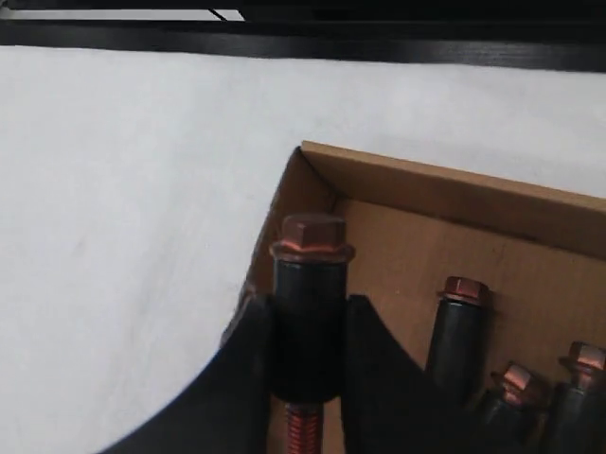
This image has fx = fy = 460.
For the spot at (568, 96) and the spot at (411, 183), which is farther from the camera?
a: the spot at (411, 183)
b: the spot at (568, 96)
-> b
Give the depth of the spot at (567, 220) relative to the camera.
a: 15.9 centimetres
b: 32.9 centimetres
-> a
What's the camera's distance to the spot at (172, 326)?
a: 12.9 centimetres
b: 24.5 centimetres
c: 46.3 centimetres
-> b
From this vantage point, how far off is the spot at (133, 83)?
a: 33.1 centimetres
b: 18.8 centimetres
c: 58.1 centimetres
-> a
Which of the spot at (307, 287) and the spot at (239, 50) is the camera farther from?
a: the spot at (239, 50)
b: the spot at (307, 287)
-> a
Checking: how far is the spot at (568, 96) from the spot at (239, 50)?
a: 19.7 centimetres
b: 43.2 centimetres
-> a
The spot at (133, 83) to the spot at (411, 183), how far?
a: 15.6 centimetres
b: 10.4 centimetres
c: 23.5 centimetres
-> c
